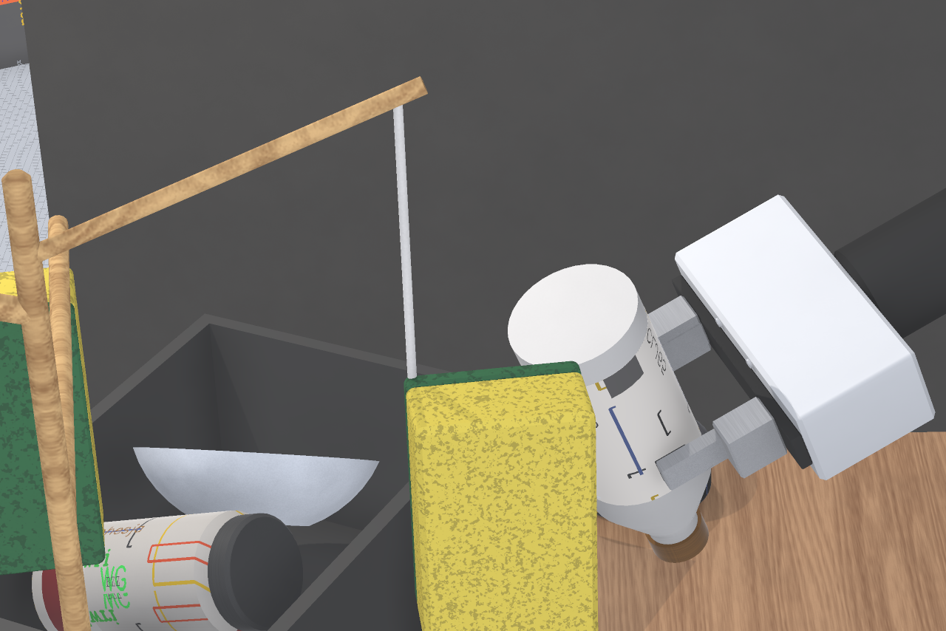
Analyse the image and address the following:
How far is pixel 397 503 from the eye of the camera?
1.309m

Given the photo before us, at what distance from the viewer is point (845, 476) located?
5.029 feet

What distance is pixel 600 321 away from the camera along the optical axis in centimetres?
118.1

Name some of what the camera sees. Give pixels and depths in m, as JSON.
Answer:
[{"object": "bowl", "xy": [255, 482], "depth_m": 1.328}, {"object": "sponge", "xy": [503, 499], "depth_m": 0.791}]

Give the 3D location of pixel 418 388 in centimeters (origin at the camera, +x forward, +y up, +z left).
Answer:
(79.7, -2.2, 1.7)

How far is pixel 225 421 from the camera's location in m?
1.506

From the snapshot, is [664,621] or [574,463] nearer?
[574,463]

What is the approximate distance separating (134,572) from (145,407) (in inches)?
6.25

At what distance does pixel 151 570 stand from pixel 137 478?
0.525 ft

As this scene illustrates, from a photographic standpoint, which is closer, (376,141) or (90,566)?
(90,566)

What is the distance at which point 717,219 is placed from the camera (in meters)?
1.802

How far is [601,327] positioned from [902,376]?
143mm

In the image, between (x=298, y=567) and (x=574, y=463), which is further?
(x=298, y=567)

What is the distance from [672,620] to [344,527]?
8.18 inches

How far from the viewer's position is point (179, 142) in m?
1.780

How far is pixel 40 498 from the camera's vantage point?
973mm

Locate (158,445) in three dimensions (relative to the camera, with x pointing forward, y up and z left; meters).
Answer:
(1.453, -0.073, 0.177)

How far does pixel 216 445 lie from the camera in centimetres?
151.2
